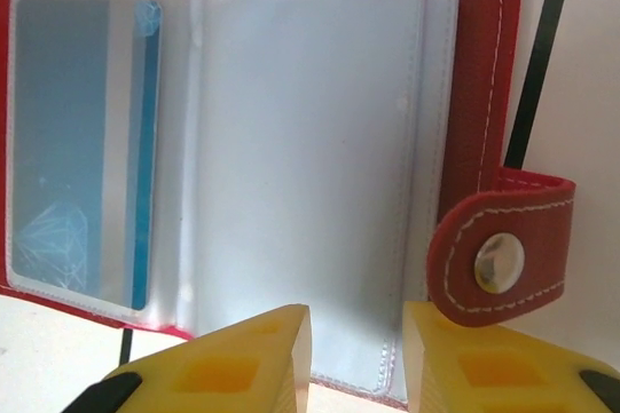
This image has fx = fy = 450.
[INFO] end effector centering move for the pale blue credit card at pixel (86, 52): 0.075 metres left, 0.043 metres up
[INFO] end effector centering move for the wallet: 0.035 metres left, 0.022 metres up
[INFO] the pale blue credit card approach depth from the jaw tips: 0.058 metres
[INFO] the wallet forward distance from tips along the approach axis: 0.038 metres
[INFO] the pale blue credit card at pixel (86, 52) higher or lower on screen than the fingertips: higher
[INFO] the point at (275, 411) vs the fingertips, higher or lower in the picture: lower
